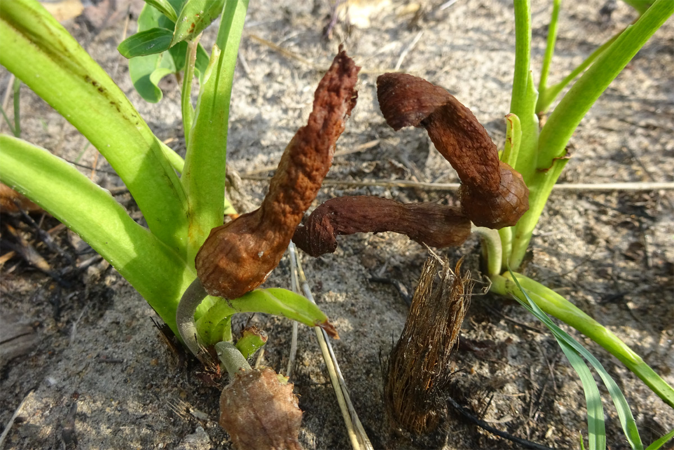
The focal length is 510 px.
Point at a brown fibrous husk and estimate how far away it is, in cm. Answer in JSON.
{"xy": [426, 349], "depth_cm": 13.7}
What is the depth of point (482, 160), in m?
0.127
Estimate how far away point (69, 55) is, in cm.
11.7
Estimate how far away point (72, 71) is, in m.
0.118
